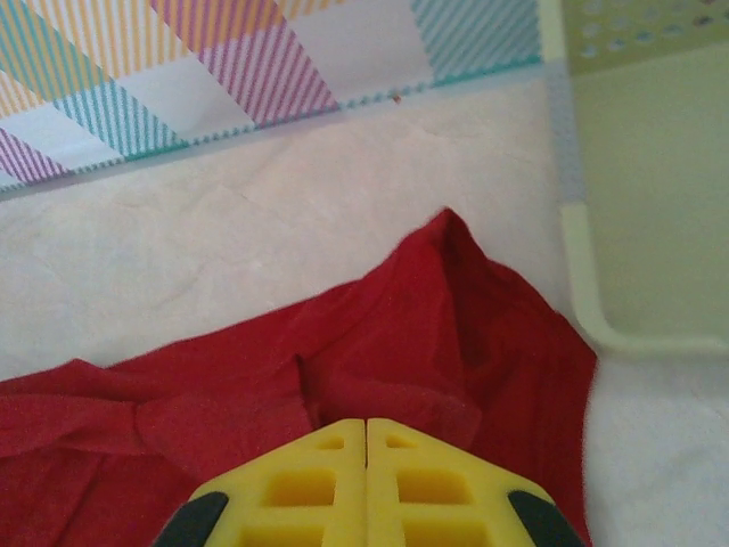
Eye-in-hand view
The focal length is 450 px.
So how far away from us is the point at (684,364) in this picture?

22.5 centimeters

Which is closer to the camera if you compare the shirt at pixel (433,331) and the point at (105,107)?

the shirt at pixel (433,331)

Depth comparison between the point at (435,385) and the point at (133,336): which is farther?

the point at (133,336)

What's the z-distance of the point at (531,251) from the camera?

27.5 centimeters

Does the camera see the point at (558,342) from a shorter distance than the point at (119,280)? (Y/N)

Y

